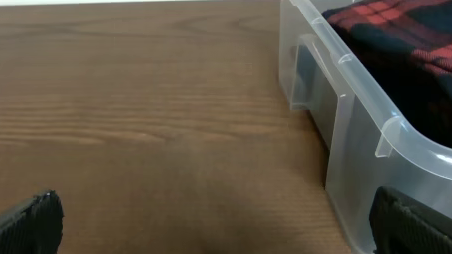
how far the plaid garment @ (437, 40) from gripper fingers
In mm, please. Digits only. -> 203
